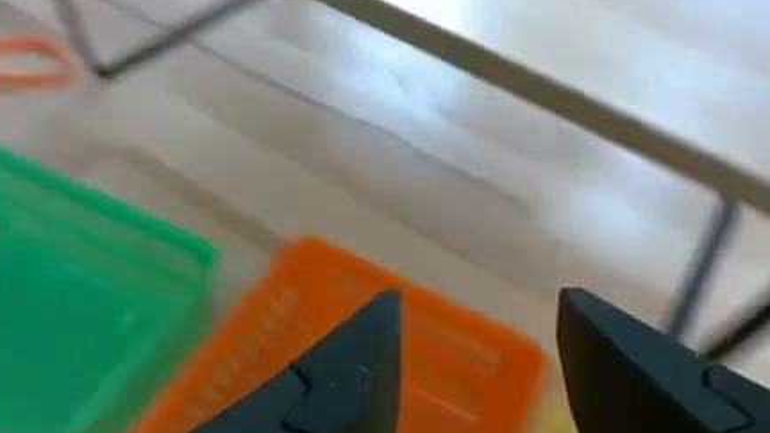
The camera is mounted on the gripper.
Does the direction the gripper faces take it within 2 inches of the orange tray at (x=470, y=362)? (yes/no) No.
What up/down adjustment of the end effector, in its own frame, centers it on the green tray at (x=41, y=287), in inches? Down 2.8 inches.
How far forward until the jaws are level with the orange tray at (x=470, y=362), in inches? Approximately 4.0 inches.
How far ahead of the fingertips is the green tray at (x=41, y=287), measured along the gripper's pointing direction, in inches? Approximately 6.0 inches.
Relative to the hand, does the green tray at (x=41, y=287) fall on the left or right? Left.
